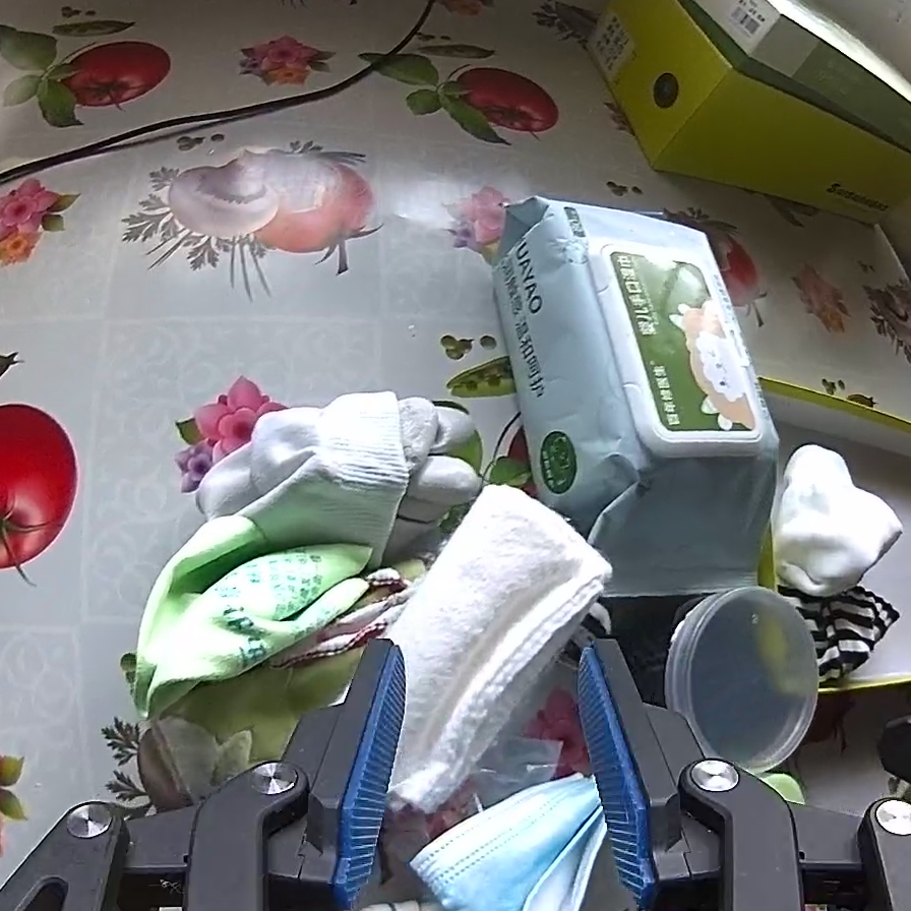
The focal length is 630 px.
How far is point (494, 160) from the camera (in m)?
0.32
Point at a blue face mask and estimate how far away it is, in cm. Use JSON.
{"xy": [509, 874], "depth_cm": 16.5}
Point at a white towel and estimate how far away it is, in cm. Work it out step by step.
Location: (515, 577)
Edge pixels: (403, 610), (527, 695)
Size in pixels = sqrt((527 - 403)^2 + (695 - 610)^2) = 150 px
Actual size: about 4.6 cm
Distance from the camera = focal length * actual size / size in pixels = 630 * 4.6 / 150 = 19.3 cm
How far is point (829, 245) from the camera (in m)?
0.41
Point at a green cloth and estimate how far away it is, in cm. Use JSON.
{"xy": [227, 604], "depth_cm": 15.9}
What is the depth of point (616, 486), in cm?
22.1
